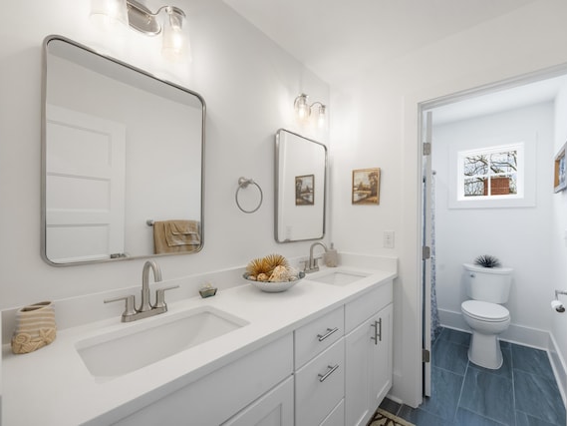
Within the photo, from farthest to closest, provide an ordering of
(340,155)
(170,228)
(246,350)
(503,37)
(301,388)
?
1. (340,155)
2. (503,37)
3. (170,228)
4. (301,388)
5. (246,350)

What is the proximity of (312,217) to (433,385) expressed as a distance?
1.54 meters

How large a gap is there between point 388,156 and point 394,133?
0.54 ft

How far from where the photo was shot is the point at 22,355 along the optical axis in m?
0.79

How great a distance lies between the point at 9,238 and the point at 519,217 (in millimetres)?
3634

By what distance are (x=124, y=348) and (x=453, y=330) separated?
3184 mm

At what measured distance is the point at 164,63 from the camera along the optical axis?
124cm

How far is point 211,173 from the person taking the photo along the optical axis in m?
1.41

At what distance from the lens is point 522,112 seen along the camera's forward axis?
8.42 ft

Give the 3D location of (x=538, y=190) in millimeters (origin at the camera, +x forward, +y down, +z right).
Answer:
(2477, -223, 2463)

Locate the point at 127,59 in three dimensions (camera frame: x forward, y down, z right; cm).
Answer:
(112, -63, -64)

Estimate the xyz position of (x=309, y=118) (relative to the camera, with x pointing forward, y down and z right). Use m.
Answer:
(1.93, -0.69, 0.19)

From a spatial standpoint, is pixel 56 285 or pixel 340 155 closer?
pixel 56 285

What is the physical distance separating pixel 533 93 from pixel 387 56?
5.00 feet

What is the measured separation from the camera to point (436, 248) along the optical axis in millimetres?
3069

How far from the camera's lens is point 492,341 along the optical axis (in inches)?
84.9

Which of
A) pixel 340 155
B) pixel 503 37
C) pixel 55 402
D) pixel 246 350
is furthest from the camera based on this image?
pixel 340 155

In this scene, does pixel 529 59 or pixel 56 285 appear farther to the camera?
pixel 529 59

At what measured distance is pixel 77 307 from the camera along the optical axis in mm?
977

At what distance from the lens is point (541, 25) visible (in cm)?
134

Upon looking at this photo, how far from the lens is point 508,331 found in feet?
8.44

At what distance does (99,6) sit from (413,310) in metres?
2.23

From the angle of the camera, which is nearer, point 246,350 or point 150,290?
point 246,350
